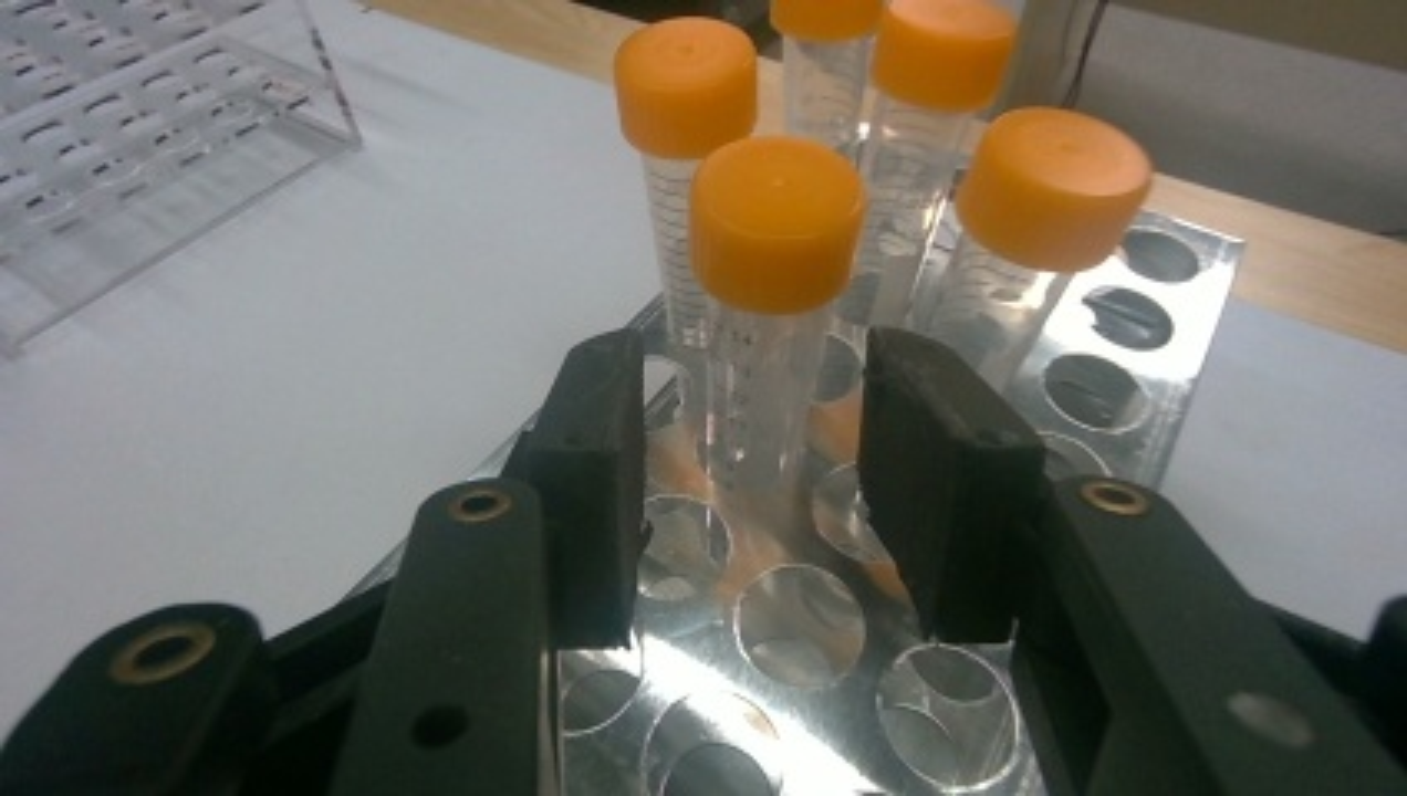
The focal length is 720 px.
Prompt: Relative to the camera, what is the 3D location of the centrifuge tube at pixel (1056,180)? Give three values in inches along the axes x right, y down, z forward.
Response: (1.7, -1.0, 3.3)

